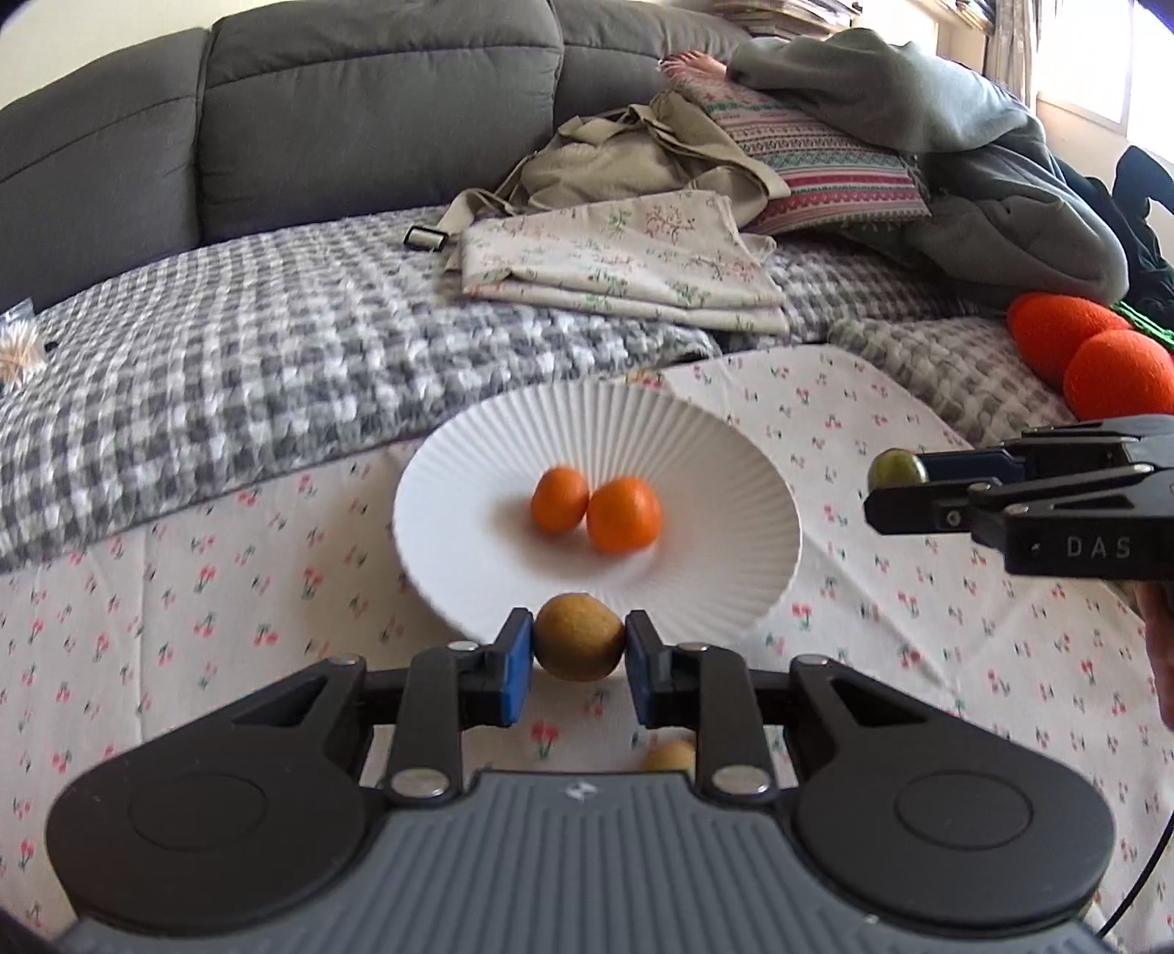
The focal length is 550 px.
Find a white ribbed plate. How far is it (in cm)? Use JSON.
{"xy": [723, 561], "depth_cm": 27.8}
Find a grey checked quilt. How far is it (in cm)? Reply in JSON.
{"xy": [202, 376], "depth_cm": 32.2}
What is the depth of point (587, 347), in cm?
42.0
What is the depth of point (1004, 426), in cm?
35.9
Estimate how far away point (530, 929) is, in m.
0.039
